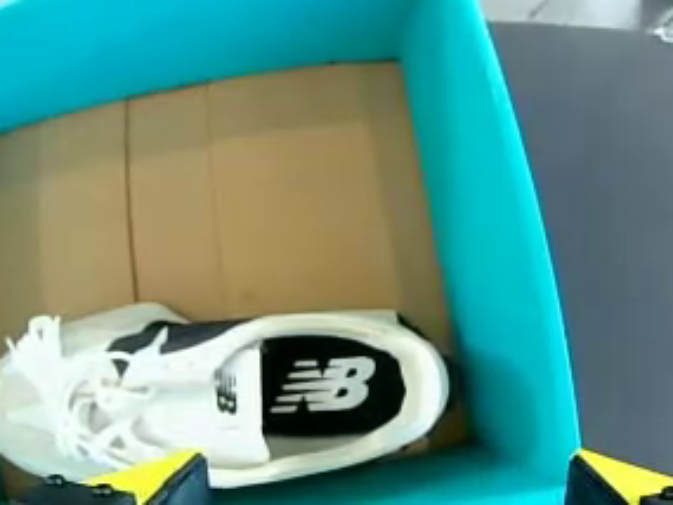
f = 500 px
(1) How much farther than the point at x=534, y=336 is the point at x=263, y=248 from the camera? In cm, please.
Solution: about 12.4cm
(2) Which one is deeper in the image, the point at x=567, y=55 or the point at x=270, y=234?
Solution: the point at x=567, y=55
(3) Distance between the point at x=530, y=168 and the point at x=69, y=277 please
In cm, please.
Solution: about 35.4cm
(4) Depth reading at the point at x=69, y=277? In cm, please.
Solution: about 32.1cm
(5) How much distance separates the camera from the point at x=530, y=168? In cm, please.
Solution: about 36.4cm
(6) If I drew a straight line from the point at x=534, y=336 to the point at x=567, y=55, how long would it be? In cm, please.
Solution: about 30.6cm
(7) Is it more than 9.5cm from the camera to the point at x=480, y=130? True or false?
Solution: true
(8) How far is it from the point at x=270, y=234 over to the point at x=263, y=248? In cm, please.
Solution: about 1.1cm
